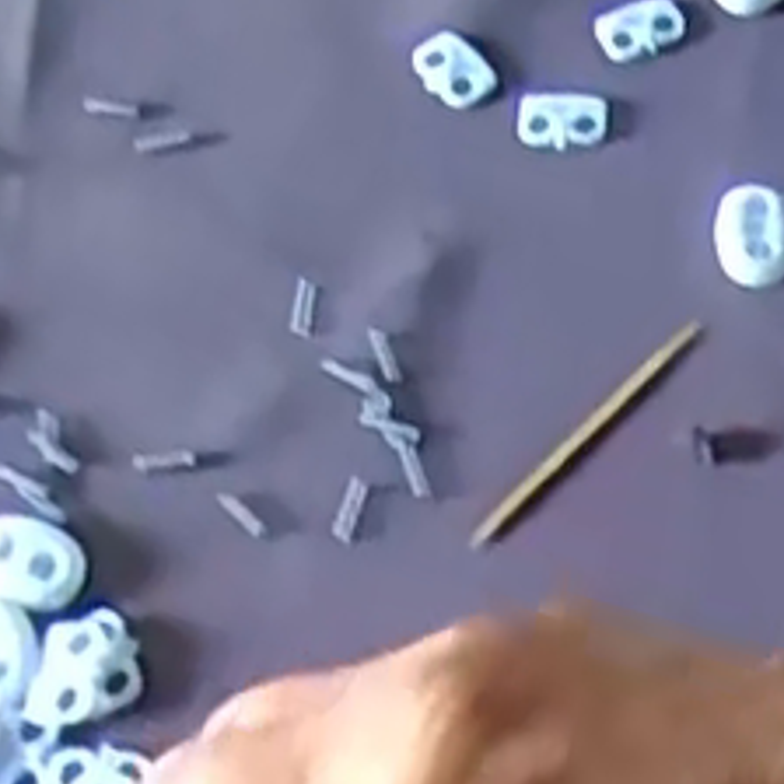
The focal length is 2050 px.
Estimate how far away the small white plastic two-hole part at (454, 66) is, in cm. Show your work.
Opposite edges: (429, 36), (480, 106)
True size ≈ 1.9 cm
Size in pixels = √((480 − 429)² + (106 − 36)²) = 87 px
Depth = focal length × true size / size in pixels = 2050 × 1.9 / 87 = 44.8 cm
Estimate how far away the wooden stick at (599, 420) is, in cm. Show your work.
Opposite edges: (698, 322), (473, 547)
True size ≈ 6.1 cm
Size in pixels = √((698 − 473)² + (547 − 322)²) = 318 px
Depth = focal length × true size / size in pixels = 2050 × 6.1 / 318 = 39.3 cm
